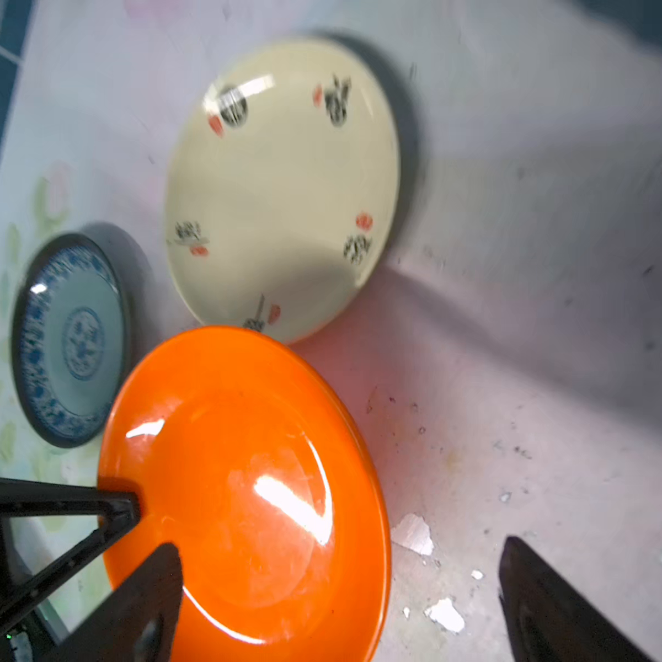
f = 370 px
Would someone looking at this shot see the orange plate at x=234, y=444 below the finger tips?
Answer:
no
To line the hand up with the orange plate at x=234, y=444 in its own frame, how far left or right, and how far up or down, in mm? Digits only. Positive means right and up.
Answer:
(-46, -30)
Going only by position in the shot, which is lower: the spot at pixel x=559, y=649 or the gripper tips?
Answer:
the spot at pixel x=559, y=649
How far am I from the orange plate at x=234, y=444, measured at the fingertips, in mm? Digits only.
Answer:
91
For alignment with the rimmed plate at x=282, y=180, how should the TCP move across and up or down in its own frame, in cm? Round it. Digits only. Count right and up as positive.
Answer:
(-3, 7)
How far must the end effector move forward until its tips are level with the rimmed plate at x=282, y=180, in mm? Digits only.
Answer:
169
